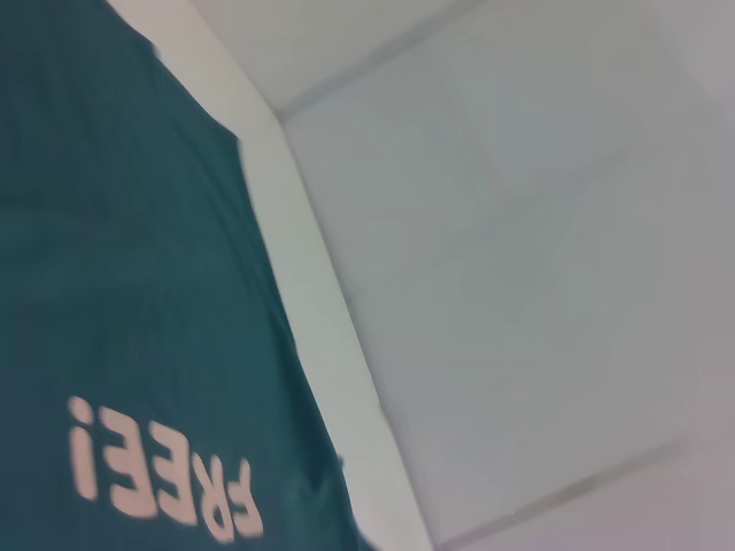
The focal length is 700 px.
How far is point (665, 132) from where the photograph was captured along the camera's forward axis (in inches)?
39.84

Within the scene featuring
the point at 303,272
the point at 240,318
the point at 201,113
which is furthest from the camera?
the point at 303,272

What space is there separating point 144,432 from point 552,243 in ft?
2.486

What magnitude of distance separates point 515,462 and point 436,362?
0.576 feet

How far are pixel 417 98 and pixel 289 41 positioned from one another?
0.229 meters

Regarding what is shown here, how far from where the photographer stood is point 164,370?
0.431 meters

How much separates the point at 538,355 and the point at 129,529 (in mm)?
718

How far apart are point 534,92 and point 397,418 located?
55.3 centimetres

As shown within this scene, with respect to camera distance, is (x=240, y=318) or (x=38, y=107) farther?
(x=240, y=318)

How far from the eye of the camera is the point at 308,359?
74.1 centimetres

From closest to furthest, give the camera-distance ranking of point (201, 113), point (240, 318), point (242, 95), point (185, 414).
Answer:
point (185, 414) < point (240, 318) < point (201, 113) < point (242, 95)

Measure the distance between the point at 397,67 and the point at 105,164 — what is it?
0.814m

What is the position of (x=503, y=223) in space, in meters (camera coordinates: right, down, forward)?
(0.215, -0.086, 1.052)

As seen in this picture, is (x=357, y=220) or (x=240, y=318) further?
(x=357, y=220)

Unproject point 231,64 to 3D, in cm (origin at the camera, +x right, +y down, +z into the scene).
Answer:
(-20.0, -33.5, 109.3)

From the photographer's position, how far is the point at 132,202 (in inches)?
19.77

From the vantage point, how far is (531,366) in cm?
95.4

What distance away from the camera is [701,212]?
952 millimetres

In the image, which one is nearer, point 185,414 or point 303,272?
point 185,414

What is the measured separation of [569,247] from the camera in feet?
3.287

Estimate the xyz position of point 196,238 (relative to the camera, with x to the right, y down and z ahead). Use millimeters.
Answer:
(-138, -35, 590)

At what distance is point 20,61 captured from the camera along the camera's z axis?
0.446 m

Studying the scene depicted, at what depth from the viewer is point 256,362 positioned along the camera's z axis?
586 mm
